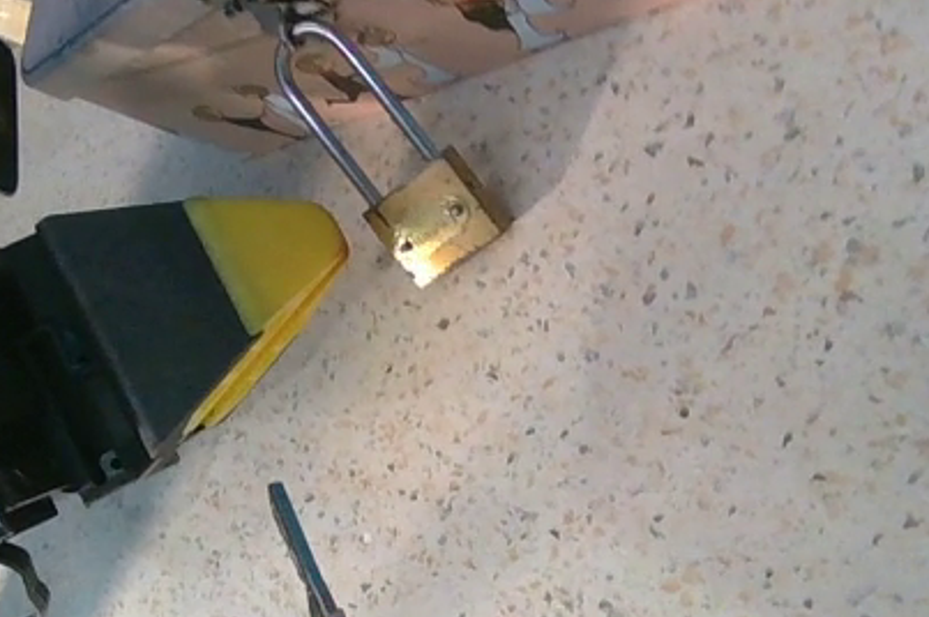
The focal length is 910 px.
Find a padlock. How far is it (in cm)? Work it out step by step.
Position in the image: (441, 215)
Endpoints: (281, 29), (468, 256)
Apparent size = √((468 − 281)² + (256 − 29)²) = 294 px
Physical size ≈ 7.4 cm
Depth = focal length × physical size / apparent size = 910 × 7.4 / 294 = 22.9 cm
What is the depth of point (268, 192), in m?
0.33
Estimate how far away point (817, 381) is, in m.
0.17
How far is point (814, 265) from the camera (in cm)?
17.0
